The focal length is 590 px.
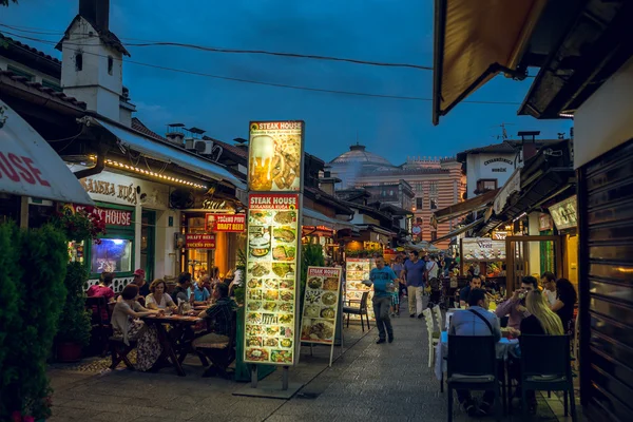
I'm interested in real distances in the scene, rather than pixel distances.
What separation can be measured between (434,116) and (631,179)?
207 cm

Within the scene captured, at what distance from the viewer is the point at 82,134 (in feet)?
29.0

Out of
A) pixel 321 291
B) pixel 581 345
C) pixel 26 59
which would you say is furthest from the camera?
pixel 26 59

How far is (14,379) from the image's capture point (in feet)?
12.6

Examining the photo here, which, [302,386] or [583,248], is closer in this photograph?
[583,248]

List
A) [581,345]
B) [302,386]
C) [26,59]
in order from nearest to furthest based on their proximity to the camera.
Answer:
[581,345], [302,386], [26,59]

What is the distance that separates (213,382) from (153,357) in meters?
1.19

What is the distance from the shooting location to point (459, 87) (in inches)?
217

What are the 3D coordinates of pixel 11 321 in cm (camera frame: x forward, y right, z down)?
(367, -192, 69)

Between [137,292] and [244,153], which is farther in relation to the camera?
[244,153]

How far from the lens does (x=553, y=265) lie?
47.8 ft

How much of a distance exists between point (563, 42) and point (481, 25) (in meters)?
0.60

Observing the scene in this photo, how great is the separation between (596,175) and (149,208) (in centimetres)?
1187

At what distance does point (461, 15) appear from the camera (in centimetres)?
396

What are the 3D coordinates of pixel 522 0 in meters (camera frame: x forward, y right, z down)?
(4.11, 1.45, -1.48)

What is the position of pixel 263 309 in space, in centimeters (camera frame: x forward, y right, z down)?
(798, -73, 134)

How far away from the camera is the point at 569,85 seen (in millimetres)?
5031

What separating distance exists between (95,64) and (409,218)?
64.4m

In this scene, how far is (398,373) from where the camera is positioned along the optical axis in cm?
911

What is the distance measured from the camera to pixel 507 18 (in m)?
4.41

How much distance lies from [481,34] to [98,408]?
582 centimetres

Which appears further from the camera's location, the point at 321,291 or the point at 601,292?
the point at 321,291

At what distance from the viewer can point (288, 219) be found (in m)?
7.88
